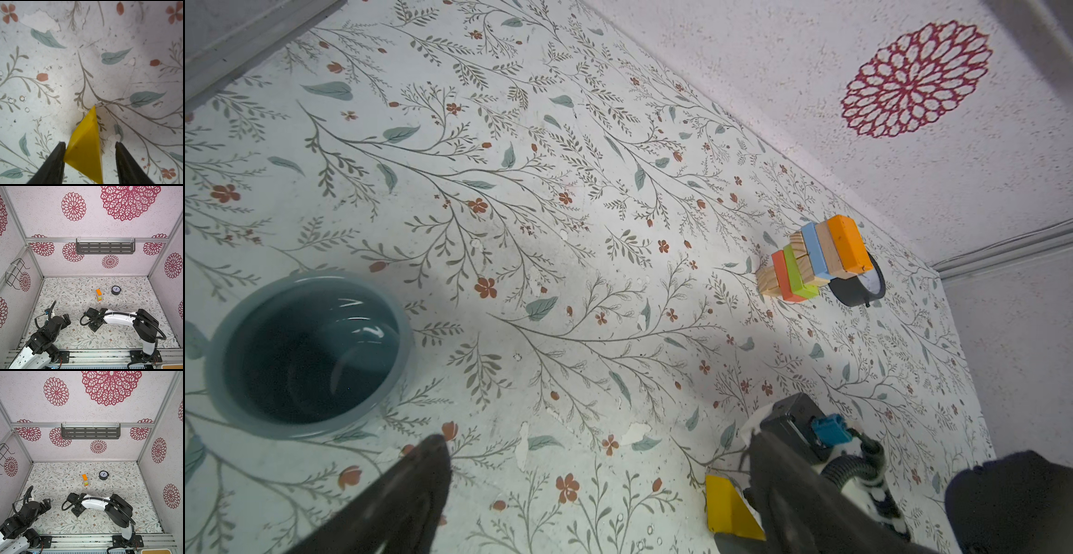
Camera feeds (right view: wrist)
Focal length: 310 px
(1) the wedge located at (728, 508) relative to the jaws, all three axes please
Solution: 10.8cm right, 19.9cm down and 9.1cm forward
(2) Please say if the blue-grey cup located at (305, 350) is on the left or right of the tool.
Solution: left
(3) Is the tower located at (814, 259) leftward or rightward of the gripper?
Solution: right
